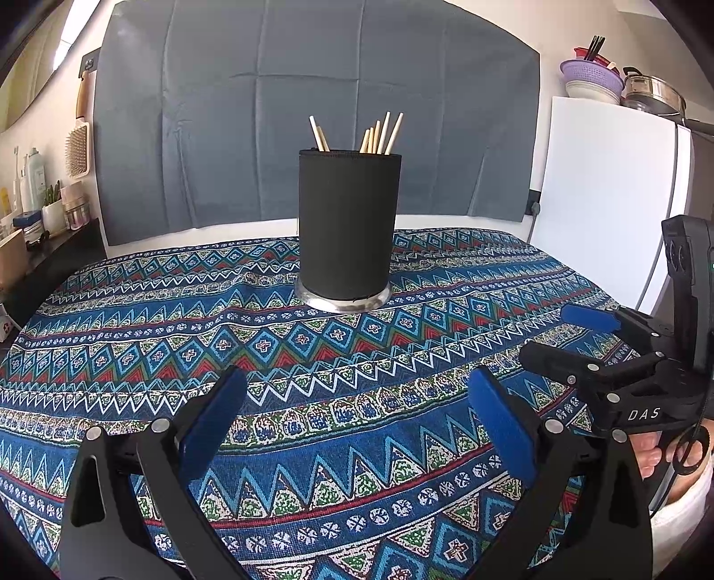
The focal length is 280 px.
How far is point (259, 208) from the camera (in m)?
0.53
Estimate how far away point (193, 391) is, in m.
0.18
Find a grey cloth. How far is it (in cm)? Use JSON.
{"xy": [206, 93], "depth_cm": 36.9}
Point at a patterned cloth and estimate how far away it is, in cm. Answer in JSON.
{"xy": [355, 464], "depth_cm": 15.0}
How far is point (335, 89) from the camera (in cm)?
44.5
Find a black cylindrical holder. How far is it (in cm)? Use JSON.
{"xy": [348, 190], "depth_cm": 24.0}
